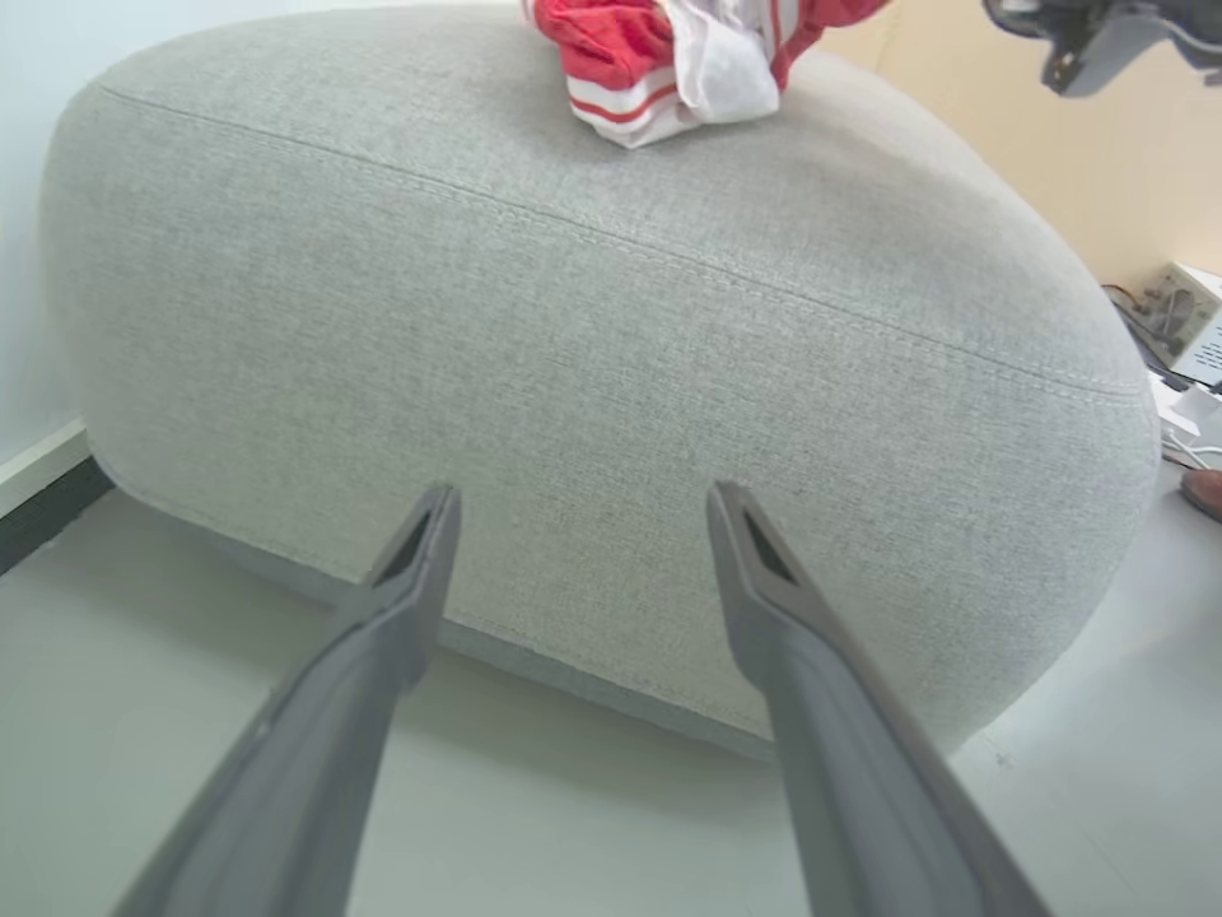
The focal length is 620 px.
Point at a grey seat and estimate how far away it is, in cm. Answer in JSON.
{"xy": [397, 291], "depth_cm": 24.3}
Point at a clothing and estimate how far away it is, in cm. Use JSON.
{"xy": [680, 61], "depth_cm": 24.5}
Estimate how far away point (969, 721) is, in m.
0.284
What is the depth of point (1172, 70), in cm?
95.1
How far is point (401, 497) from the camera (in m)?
0.280
